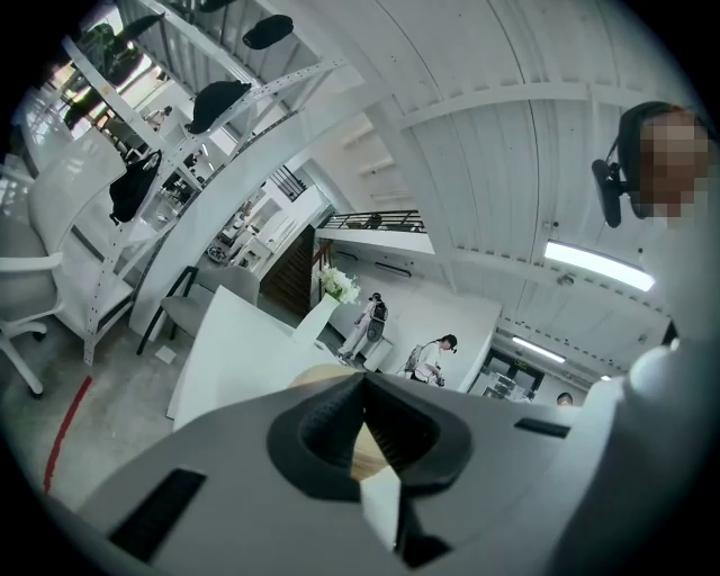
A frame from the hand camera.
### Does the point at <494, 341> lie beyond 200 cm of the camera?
Yes

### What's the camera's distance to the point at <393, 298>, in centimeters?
402.9 cm

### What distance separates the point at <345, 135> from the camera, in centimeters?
515.9 cm

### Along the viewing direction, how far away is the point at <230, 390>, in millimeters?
205 mm

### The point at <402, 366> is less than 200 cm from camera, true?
No

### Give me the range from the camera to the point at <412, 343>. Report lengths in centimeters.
322.3 cm

